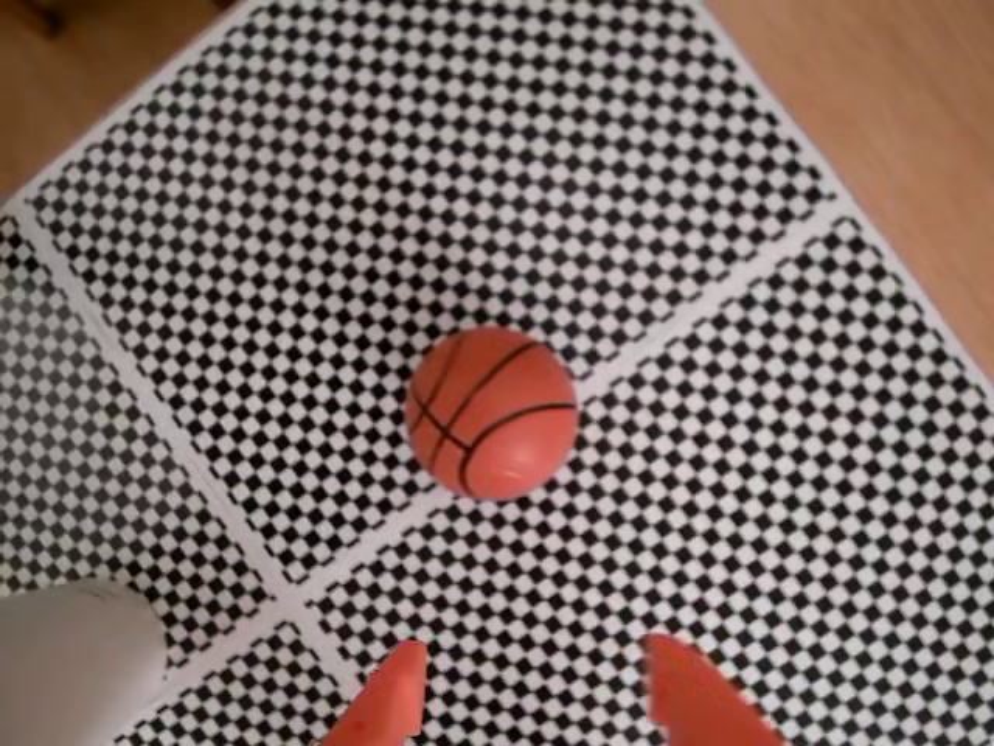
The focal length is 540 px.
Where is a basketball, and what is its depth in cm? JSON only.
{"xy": [493, 409], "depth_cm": 17.0}
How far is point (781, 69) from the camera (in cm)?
21.0
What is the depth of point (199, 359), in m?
0.225
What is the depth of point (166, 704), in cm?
23.8
